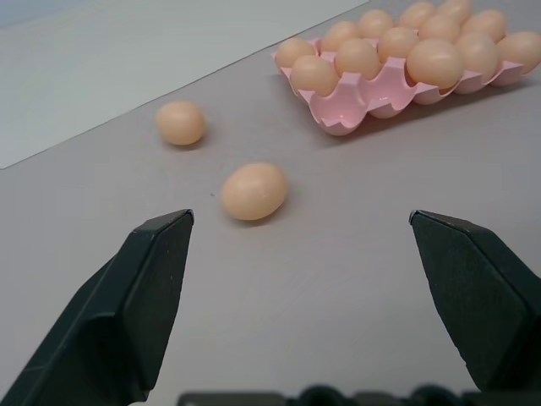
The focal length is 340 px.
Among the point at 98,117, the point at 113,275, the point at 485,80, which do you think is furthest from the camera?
the point at 98,117

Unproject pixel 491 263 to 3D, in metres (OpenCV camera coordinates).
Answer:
(0.046, 0.013, 0.069)

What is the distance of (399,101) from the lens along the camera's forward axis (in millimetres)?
288

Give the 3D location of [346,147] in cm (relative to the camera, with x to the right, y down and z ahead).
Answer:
(6.4, -4.7, 27.9)

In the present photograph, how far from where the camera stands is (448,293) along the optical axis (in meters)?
0.084

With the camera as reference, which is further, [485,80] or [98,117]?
[98,117]

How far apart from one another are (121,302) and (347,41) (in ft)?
1.013

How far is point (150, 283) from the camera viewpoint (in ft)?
0.223

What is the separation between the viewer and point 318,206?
0.241 m

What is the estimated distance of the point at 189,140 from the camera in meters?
0.288

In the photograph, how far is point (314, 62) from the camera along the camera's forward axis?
29.2 cm

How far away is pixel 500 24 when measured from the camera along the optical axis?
317 mm

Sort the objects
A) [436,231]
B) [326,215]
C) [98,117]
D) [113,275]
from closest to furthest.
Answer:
[113,275] < [436,231] < [326,215] < [98,117]

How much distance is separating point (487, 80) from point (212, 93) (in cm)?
25.9

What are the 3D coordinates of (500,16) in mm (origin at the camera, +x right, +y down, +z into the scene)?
(224, -183, 320)

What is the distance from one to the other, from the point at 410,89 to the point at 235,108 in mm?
162

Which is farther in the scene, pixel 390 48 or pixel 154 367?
pixel 390 48

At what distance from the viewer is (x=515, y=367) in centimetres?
6.3

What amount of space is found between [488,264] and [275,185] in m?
0.164

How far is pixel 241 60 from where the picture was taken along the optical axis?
15.48 inches

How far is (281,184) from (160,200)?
0.099m

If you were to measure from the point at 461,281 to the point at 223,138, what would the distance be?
0.253 metres

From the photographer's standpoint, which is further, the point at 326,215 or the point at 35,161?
the point at 35,161
